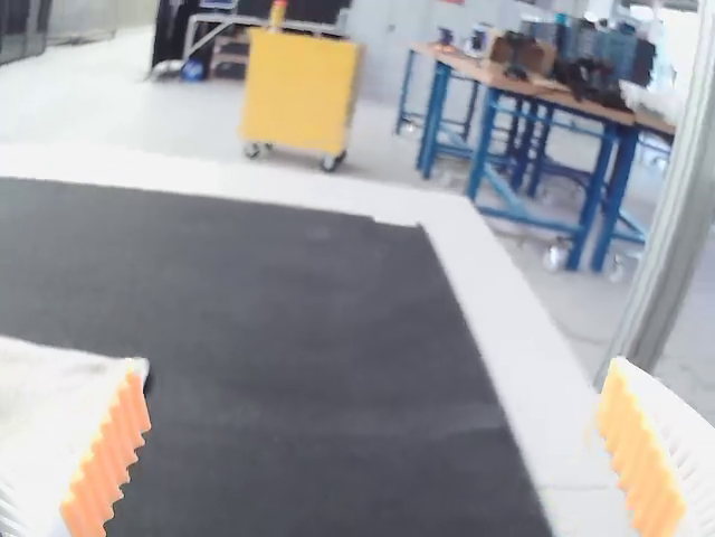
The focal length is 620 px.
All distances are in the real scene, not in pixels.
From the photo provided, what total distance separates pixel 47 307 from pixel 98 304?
0.184ft

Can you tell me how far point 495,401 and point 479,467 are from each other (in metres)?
0.107

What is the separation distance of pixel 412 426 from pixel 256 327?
0.187 metres

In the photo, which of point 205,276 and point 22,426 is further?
point 205,276

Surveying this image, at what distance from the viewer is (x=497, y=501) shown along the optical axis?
42.1 centimetres

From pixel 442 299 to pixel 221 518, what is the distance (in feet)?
1.492

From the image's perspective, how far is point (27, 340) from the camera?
1.509ft

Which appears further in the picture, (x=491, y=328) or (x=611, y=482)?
(x=491, y=328)

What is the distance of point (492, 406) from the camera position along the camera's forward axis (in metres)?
0.542

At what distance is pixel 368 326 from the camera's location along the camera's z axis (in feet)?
2.100

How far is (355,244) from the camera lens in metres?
0.860

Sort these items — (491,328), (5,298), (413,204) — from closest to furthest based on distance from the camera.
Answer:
1. (5,298)
2. (491,328)
3. (413,204)

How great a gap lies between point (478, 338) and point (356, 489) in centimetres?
30.4

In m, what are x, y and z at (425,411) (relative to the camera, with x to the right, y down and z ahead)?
(0.050, 0.110, 0.517)

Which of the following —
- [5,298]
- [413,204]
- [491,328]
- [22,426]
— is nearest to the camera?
[22,426]

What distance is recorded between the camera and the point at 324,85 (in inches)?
124.66

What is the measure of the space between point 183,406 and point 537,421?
31.2 cm

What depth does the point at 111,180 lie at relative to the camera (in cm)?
90.4

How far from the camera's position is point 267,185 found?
1043 millimetres

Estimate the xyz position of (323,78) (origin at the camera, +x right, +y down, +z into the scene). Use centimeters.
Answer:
(-22.9, -109.0, 315.2)

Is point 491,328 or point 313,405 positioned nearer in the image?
point 313,405

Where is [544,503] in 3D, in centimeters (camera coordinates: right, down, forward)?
(13.6, 17.0, 42.5)

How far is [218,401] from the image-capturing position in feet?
1.524
